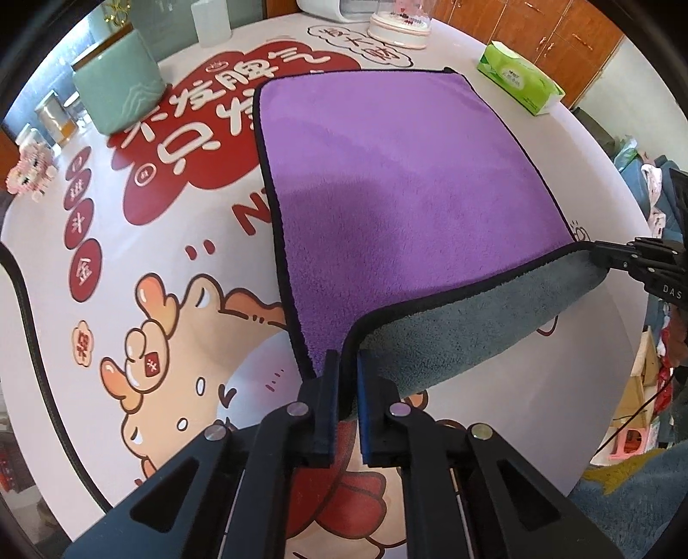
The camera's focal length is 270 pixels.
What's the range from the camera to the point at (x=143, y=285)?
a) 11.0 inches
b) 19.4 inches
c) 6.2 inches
c

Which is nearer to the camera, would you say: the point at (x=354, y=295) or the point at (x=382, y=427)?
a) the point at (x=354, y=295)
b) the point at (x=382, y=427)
b

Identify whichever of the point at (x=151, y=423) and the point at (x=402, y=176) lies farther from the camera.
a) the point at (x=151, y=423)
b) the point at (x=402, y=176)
b

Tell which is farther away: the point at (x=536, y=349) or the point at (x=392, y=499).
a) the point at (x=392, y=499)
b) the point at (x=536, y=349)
b

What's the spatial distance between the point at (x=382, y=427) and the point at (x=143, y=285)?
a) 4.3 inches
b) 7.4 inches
b

